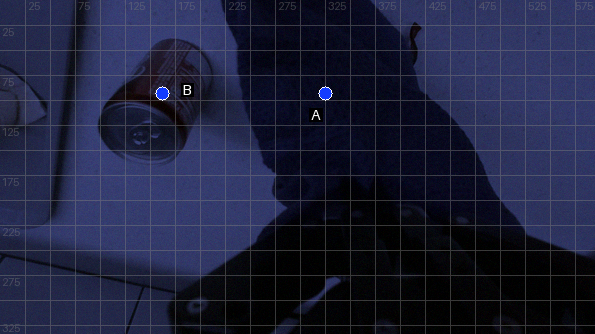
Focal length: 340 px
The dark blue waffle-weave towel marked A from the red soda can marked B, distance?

5.3 inches.

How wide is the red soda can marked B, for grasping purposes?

2.1 inches.

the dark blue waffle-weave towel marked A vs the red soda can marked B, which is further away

The red soda can.

